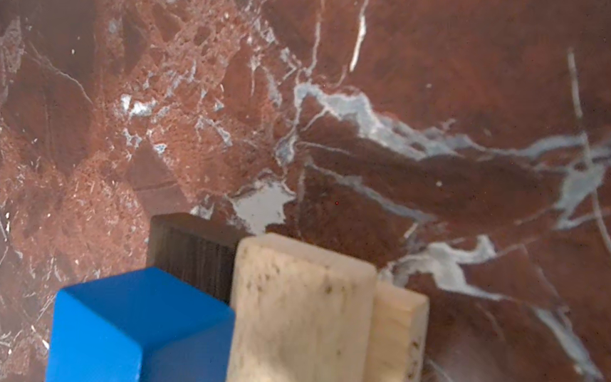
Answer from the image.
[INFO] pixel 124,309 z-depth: 10 centimeters
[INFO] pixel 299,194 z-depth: 14 centimeters
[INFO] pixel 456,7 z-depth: 12 centimeters
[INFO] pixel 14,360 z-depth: 22 centimeters
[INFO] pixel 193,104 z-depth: 16 centimeters
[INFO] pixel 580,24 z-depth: 11 centimeters
